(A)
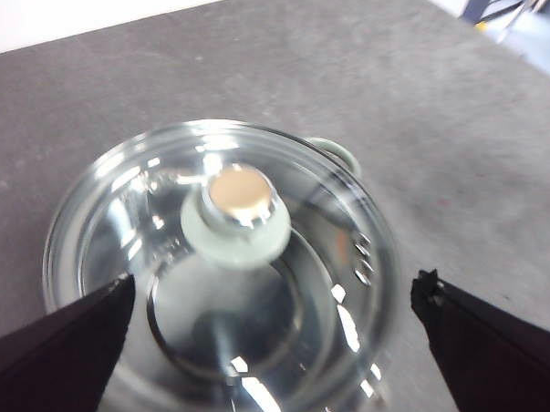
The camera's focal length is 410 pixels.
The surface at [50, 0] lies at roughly 58.7cm from the camera.
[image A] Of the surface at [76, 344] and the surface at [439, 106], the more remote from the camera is the surface at [439, 106].
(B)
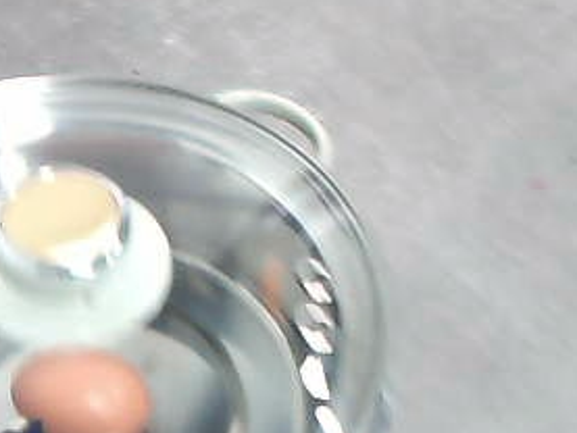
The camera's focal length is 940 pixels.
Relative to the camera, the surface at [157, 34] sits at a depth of 66.2cm.
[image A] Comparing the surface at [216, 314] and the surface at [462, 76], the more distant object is the surface at [462, 76].
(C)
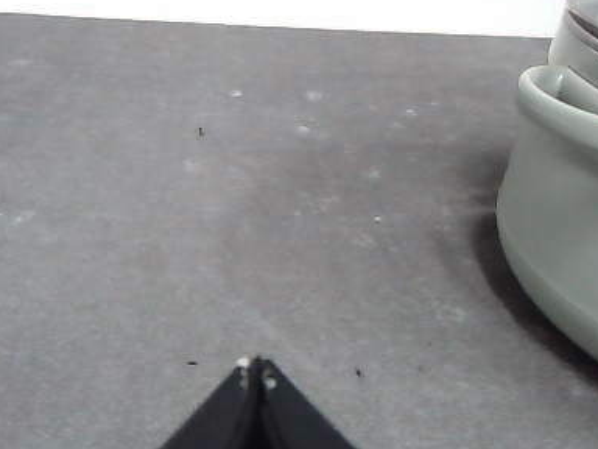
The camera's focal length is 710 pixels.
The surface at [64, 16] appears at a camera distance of 74.2cm.
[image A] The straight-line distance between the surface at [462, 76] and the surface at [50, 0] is 66.6cm.
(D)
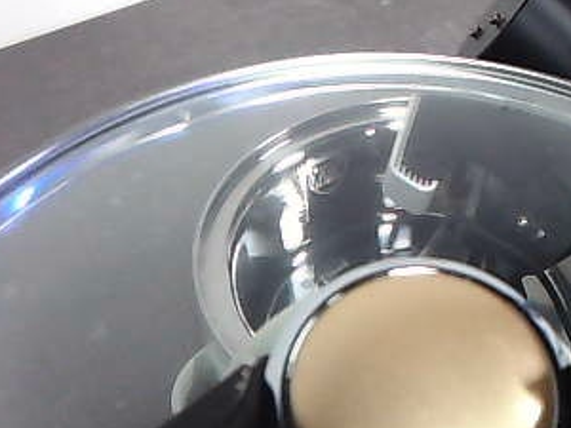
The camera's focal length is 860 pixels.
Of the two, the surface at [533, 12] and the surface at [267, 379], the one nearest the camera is the surface at [267, 379].
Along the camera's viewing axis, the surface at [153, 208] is 20.5cm out.
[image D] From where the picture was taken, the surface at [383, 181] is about 21.3cm away.
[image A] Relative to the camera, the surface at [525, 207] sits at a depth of 55.5cm.
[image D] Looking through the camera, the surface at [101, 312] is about 20.4cm away.
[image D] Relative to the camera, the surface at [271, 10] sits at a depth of 84.9cm.
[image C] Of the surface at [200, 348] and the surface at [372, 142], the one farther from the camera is the surface at [372, 142].
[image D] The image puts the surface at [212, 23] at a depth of 84.7cm.
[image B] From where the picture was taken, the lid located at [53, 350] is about 32.7cm away.
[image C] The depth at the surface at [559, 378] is 32.8cm.
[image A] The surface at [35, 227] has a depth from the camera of 44.5cm.
